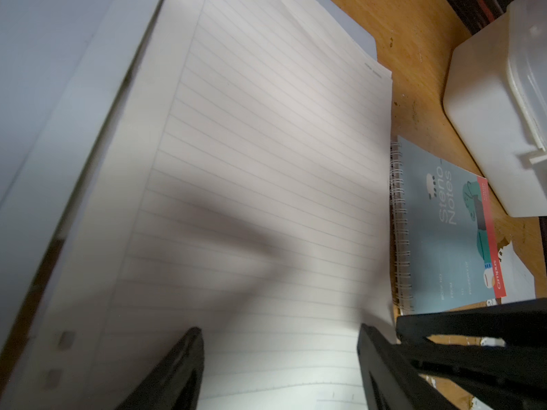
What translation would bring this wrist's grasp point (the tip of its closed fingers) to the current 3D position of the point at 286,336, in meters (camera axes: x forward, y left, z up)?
(0.033, -0.006, -0.018)

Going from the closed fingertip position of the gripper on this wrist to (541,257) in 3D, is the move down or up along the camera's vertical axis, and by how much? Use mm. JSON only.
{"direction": "down", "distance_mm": 48}

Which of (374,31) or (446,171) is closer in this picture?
(374,31)

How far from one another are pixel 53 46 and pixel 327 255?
0.158 m

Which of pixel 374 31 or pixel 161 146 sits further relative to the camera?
pixel 374 31

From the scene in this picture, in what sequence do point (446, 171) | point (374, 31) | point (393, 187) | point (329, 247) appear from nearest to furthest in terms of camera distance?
1. point (329, 247)
2. point (393, 187)
3. point (374, 31)
4. point (446, 171)

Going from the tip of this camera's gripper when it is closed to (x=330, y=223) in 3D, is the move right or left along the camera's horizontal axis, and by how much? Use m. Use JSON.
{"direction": "right", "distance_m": 0.036}

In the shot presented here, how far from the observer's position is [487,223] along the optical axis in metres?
0.310

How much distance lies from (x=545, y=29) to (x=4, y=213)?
43.6cm

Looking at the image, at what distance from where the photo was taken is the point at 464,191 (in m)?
0.284

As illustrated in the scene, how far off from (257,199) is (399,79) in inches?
8.67

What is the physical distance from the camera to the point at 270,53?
14.6 cm

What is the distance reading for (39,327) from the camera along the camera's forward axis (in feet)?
0.261

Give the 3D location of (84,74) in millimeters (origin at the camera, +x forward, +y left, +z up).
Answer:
(94, 77, 50)

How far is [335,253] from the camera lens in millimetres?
149

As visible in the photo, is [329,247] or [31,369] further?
[329,247]

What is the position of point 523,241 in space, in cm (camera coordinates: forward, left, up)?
(40.8, -45.2, -6.1)

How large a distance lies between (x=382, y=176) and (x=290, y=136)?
0.095 meters

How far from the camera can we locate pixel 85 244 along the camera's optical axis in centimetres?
8.8

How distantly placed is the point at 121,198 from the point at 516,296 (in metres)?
0.513

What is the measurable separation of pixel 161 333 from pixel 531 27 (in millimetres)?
426

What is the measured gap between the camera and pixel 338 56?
0.604ft

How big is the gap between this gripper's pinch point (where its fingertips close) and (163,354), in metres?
0.048

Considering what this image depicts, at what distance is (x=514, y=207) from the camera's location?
35.0 centimetres

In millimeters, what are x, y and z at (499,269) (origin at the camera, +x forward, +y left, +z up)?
(311, -311, -83)

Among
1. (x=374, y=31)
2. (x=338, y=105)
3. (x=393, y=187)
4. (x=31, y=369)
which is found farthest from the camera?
(x=374, y=31)

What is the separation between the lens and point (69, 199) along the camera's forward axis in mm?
87
